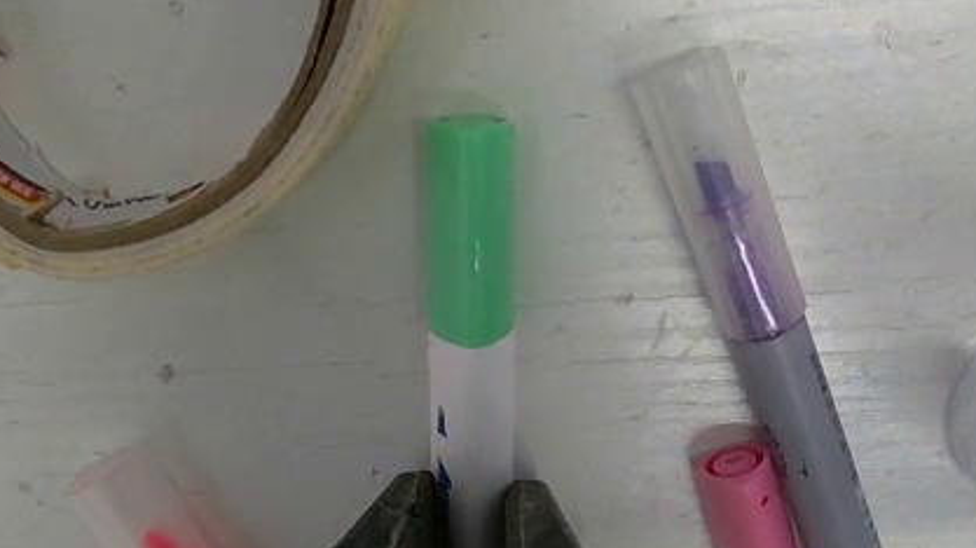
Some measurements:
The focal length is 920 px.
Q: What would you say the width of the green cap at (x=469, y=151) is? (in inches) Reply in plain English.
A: The breadth of the green cap at (x=469, y=151) is about 0.5 in.
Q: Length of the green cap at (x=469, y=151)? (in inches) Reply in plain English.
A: The length of the green cap at (x=469, y=151) is about 1.2 in.
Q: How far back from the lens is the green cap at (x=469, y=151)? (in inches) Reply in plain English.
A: The image puts the green cap at (x=469, y=151) at a depth of 4.7 in.
